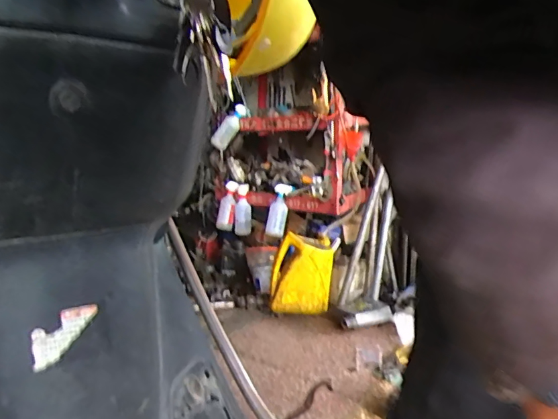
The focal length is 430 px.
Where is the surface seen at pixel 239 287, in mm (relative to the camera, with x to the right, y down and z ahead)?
(-174, 346, 1911)

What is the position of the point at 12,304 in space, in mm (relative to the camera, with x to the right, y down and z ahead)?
(-251, 89, 405)

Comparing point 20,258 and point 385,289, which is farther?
point 385,289

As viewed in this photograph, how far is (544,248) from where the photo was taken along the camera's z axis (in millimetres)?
163

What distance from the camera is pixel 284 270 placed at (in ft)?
5.584

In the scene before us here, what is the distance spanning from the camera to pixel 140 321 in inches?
19.28

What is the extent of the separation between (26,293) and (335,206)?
146.0 cm

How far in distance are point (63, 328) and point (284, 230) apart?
1540 millimetres

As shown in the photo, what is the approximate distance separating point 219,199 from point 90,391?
177.6cm

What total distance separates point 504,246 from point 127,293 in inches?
15.79

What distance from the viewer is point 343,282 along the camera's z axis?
177.4cm

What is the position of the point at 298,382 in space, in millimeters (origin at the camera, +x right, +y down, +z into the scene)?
(55, 496, 1238)

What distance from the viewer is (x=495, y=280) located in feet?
0.561

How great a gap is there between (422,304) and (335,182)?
136.4cm

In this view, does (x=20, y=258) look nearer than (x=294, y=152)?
Yes

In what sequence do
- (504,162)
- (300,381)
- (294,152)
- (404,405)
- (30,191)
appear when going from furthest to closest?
(294,152), (300,381), (404,405), (30,191), (504,162)

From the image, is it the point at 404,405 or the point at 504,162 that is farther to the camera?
the point at 404,405

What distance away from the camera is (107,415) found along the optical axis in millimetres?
441

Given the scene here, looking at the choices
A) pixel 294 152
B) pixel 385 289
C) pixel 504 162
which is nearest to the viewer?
pixel 504 162

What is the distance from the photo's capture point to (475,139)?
0.627 feet

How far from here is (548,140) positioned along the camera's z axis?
0.182 meters

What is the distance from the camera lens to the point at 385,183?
6.174 feet
